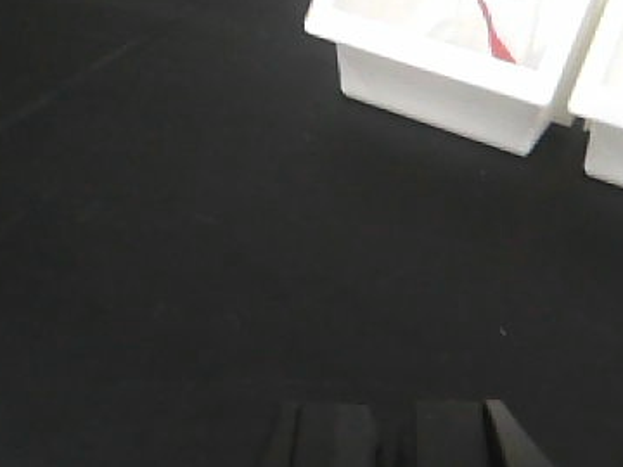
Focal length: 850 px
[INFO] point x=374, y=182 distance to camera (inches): 18.7
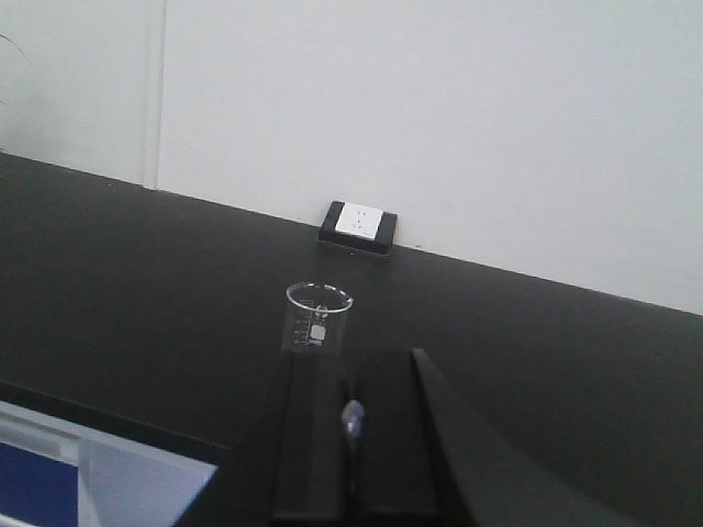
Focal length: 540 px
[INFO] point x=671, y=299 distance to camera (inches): 42.3
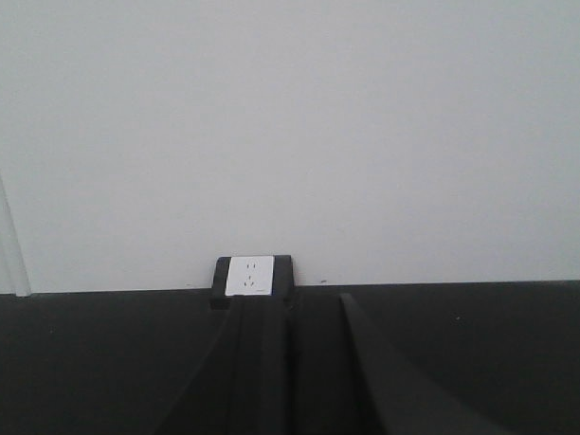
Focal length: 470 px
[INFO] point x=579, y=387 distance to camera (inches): 22.5
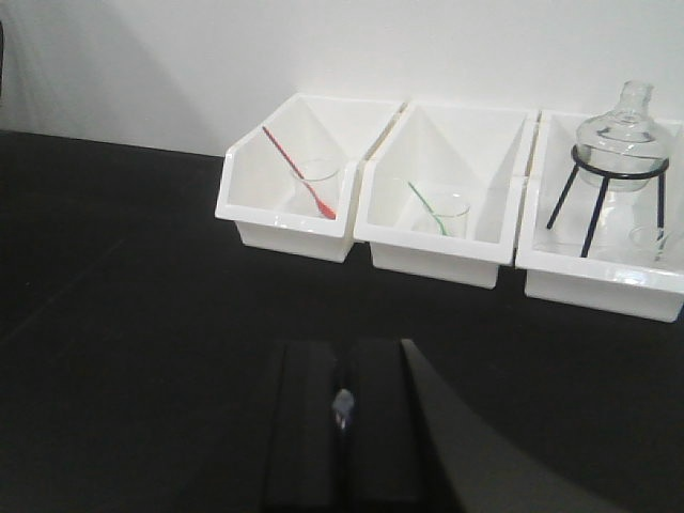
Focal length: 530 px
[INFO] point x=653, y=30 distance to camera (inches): 20.9
